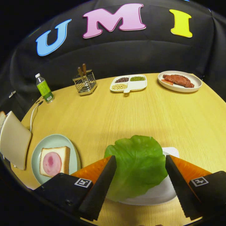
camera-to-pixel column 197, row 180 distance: 0.04 meters
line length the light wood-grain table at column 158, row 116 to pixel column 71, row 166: 0.28 meters
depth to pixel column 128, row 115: 0.31 meters
